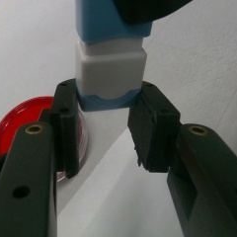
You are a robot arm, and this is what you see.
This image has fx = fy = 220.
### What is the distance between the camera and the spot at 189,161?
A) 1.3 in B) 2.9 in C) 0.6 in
B) 2.9 in

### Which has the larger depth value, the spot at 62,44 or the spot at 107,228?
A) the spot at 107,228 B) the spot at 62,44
B) the spot at 62,44

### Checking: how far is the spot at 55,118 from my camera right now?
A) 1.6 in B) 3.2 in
B) 3.2 in

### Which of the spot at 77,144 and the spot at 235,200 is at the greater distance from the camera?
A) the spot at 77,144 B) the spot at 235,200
A) the spot at 77,144

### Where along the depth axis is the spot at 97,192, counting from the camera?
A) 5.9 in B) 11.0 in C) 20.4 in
A) 5.9 in

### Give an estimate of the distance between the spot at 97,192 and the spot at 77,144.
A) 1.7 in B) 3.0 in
B) 3.0 in

